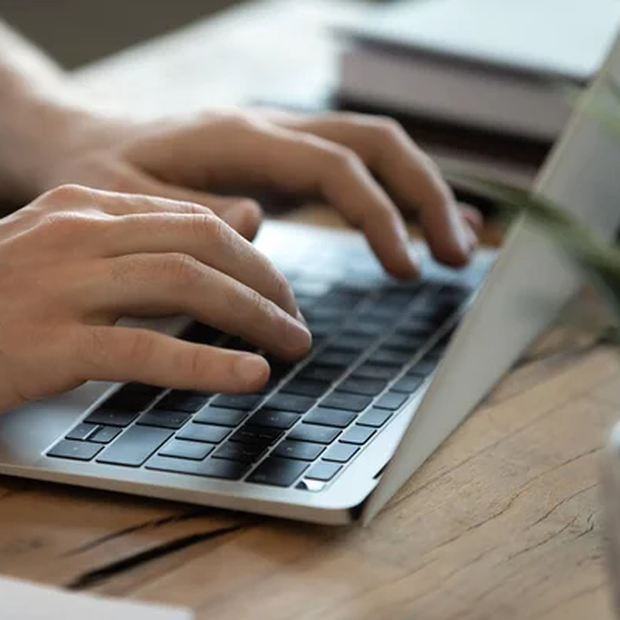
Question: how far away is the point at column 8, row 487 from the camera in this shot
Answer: 73.4 cm

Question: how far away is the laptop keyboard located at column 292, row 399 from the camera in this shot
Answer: 77.2 cm

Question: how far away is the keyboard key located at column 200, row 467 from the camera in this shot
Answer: 72.1 cm

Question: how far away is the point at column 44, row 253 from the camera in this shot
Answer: 76.9 cm

